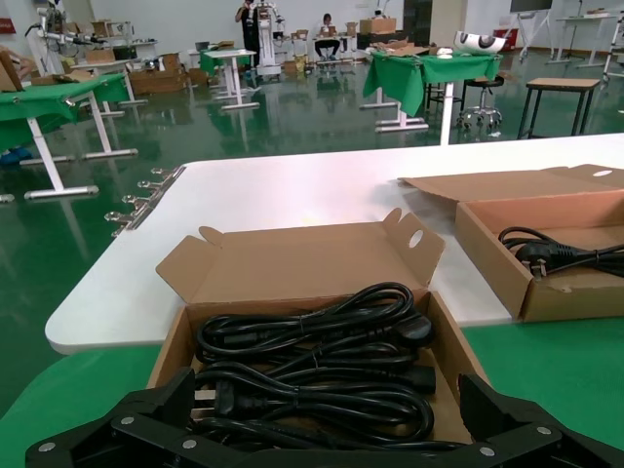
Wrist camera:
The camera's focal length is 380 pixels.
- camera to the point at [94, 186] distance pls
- 2848 mm
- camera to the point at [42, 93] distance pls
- 2537 mm
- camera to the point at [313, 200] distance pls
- 647 mm
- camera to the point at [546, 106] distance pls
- 4032 mm
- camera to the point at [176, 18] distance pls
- 6135 mm
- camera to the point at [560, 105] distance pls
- 4040 mm
